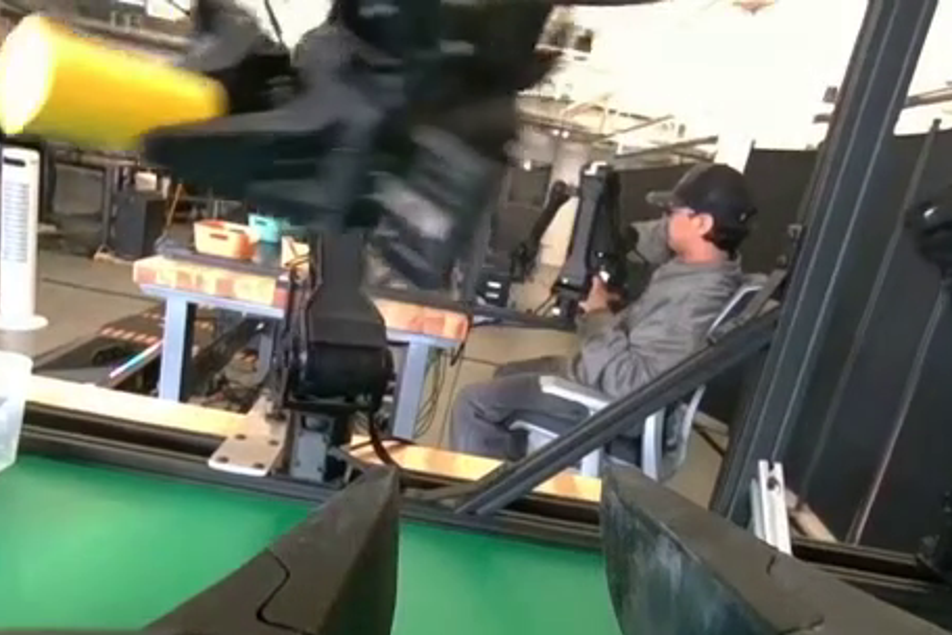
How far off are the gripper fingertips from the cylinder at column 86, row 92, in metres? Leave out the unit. 0.196
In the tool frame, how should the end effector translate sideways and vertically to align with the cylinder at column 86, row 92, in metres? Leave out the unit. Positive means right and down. -0.125, -0.069
